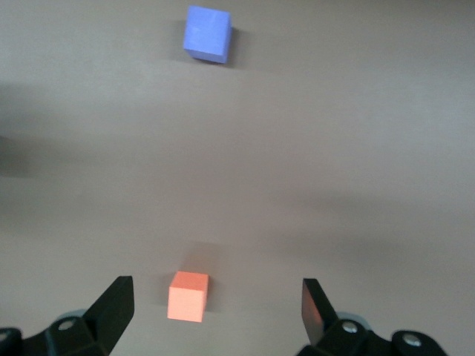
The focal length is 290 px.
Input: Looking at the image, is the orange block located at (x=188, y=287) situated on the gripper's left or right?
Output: Hmm, left.
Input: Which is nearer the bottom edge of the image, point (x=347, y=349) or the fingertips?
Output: Point (x=347, y=349) is closer to the bottom edge than the fingertips.
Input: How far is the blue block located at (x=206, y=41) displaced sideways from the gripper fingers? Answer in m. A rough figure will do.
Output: Maybe 0.03 m to the left.
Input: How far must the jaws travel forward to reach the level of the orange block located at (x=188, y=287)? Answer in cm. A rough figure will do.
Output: That'd be 33 cm.
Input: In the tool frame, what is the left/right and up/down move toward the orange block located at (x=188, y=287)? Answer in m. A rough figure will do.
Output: Go 0.08 m to the left and 0.17 m down.
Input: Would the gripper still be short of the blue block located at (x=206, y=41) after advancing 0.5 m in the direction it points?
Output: no
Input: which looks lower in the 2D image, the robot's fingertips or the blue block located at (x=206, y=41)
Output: The robot's fingertips are lower in the 2D image.
